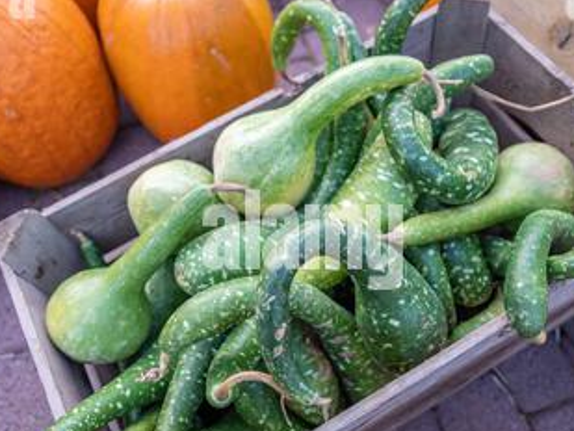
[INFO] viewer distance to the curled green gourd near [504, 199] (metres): 0.747
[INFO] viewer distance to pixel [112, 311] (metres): 0.730
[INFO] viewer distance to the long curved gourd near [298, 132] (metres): 0.714
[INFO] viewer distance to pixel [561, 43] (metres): 0.856
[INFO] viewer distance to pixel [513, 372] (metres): 1.012
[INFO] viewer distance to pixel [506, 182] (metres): 0.761
